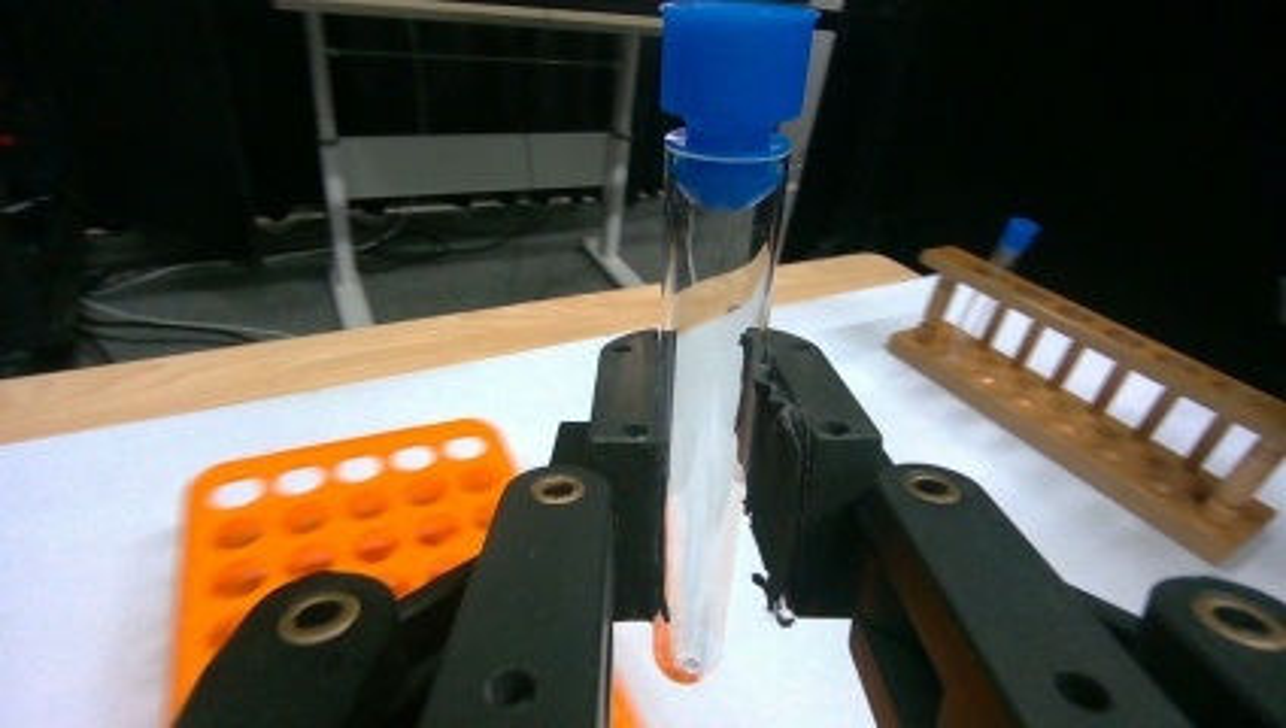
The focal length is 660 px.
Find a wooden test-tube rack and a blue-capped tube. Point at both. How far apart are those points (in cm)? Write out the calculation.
Wooden test-tube rack: pixel (1199, 505), depth ≈ 38.0 cm
Blue-capped tube: pixel (735, 43), depth ≈ 5.7 cm
Offset across the image ≈ 33.4 cm
Depth offset = 38.0 - 5.7 = 32.3 cm
Distance = √(offset across the image² + depth offset²) = √(33.4² + 32.3²) = 46.5 cm
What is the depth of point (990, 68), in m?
1.159
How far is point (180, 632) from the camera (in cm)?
20.8
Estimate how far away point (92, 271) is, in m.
1.634
